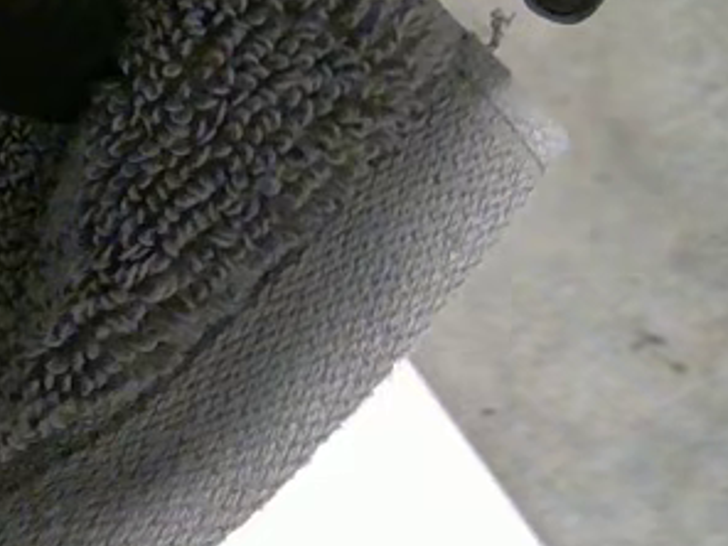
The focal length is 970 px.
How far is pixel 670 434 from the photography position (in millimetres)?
523

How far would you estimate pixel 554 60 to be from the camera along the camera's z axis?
1.700 ft

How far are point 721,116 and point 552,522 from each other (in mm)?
225

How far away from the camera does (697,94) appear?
1.647ft

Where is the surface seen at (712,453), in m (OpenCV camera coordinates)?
(0.168, 0.088, 0.519)

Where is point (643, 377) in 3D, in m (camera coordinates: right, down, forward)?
(0.138, 0.052, 0.524)

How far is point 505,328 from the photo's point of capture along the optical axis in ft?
1.774

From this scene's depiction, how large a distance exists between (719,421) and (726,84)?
16.4 centimetres

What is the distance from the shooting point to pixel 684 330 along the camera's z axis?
1.692 ft

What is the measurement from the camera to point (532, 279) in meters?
0.533

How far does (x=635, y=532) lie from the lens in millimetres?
533

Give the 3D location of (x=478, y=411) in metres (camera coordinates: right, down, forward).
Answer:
(0.059, 0.075, 0.549)

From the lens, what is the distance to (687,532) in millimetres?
526

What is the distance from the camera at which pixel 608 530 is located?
0.537m
